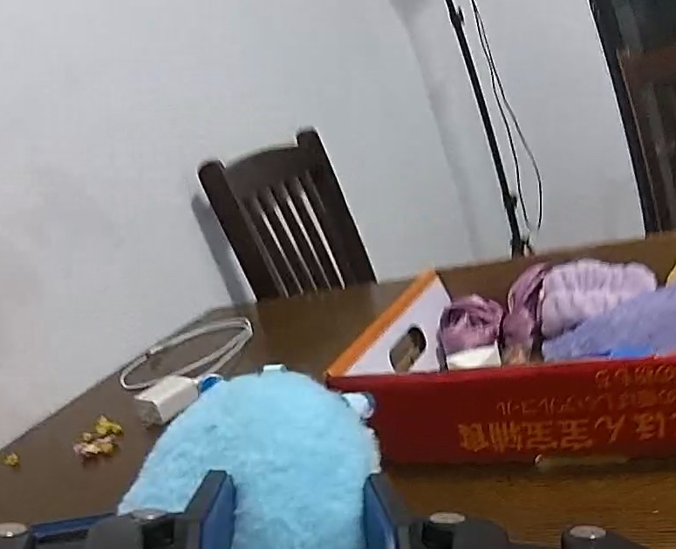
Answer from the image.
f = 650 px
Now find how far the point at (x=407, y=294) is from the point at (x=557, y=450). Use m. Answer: 0.223
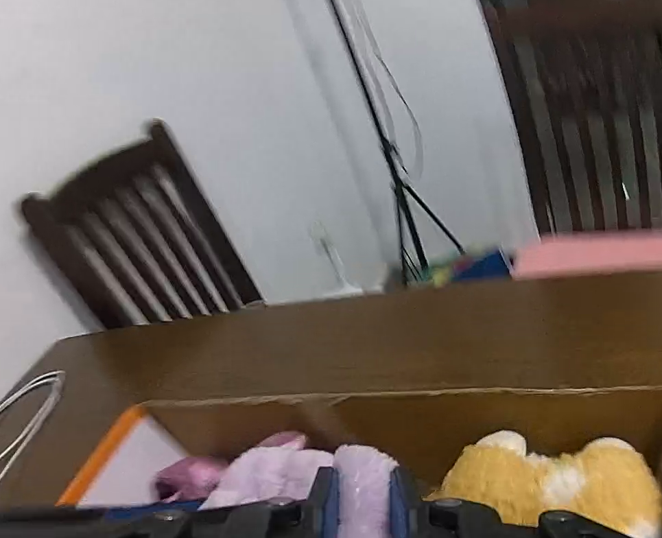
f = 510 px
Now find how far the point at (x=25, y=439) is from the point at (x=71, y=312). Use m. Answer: 0.335
